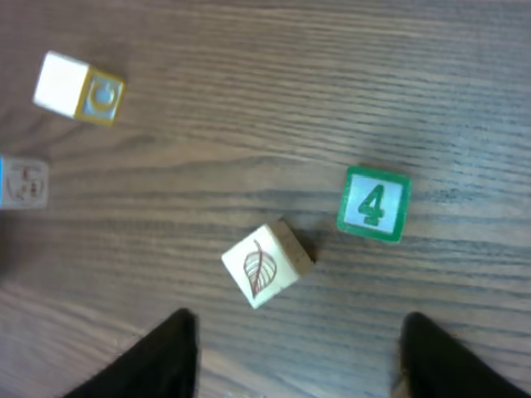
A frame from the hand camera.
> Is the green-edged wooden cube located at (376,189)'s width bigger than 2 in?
No
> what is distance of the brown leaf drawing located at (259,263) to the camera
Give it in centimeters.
Its depth is about 17.1 cm.
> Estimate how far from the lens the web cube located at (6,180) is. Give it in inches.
8.4 in from the camera.
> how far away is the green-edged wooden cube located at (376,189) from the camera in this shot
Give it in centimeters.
It's about 15.8 cm away.
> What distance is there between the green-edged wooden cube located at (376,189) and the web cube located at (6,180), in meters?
Looks like 0.218 m.
